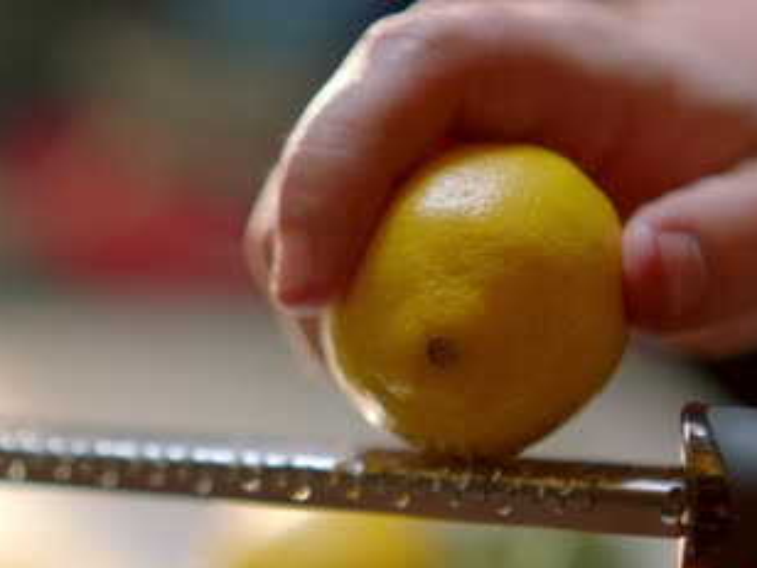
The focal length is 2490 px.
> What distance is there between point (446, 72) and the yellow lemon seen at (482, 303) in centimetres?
5.3
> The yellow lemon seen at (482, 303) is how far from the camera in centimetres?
45.8
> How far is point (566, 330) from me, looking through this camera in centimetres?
46.3
